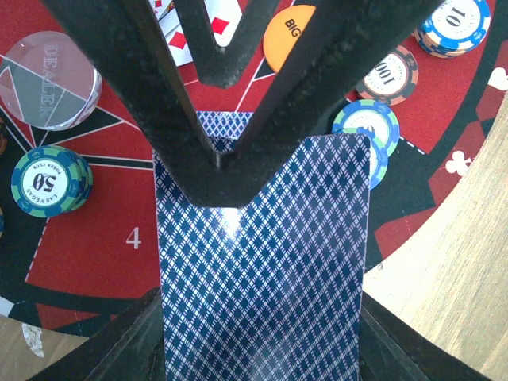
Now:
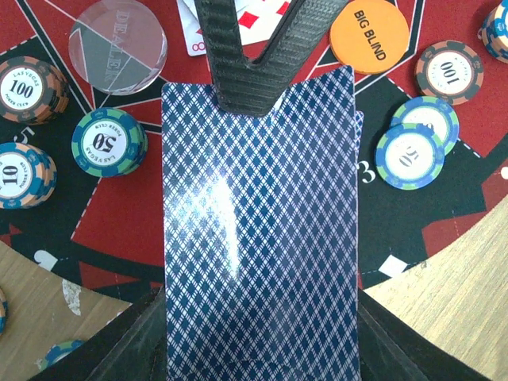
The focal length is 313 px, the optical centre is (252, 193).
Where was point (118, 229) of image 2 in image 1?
[72, 266]
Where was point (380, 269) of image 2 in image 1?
hidden
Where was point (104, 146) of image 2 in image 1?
[44, 186]
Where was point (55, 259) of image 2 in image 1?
[12, 304]
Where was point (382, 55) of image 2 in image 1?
hidden
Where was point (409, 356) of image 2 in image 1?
on the gripper
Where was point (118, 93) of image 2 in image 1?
[57, 128]
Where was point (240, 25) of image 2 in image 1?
[173, 46]
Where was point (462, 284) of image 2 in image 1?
[419, 281]
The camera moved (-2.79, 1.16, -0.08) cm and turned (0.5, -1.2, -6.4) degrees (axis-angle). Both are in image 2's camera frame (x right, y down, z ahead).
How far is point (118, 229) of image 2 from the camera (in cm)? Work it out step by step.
Match in image 1: (72, 266)
Lens distortion: small
Without the rotation = (72, 266) rotated by (-0.5, 1.2, 6.4) degrees = (73, 248)
Disparity in x = 73 − 118 = -45 px
Pixels from centre = 73 − 252 = -179 px
Depth = (focal length × move right − pixels from centre × move ahead) ÷ disparity = (313 × (-2.79) − (-179) × (-0.08)) ÷ (-45) = (-873.27 − 14.32) ÷ (-45) = -887.59 ÷ (-45) = 19.7 cm
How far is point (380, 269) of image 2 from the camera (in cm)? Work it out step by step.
Match in image 1: hidden, so can't triangulate
Estimated depth ≈ 18.6 cm
